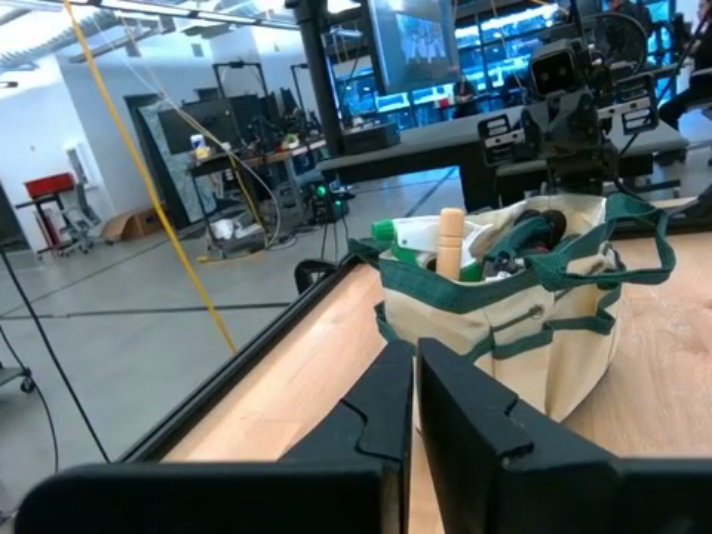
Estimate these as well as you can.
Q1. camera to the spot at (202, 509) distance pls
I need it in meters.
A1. Looks like 0.036 meters.

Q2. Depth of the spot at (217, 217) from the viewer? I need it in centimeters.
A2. 497.2 centimeters or so.

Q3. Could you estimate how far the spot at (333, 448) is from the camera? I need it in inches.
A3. Approximately 2.4 inches.

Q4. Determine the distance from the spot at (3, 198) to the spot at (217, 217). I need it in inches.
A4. Best guess: 109.1 inches.

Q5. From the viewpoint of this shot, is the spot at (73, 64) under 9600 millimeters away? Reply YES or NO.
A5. YES

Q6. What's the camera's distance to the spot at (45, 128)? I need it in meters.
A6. 5.574 meters, roughly.

